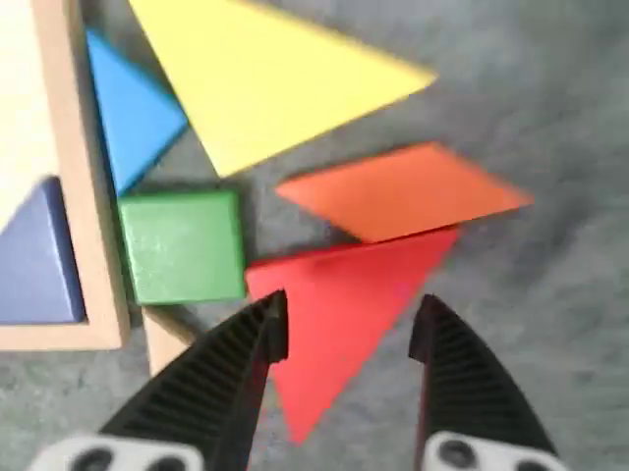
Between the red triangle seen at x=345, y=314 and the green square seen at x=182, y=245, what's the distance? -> 0.058 m.
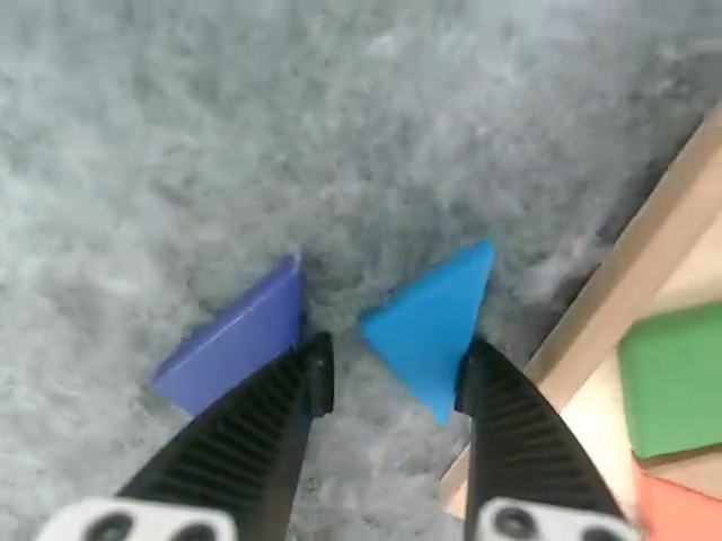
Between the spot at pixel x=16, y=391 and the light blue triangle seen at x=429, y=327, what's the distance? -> 0.122 m.
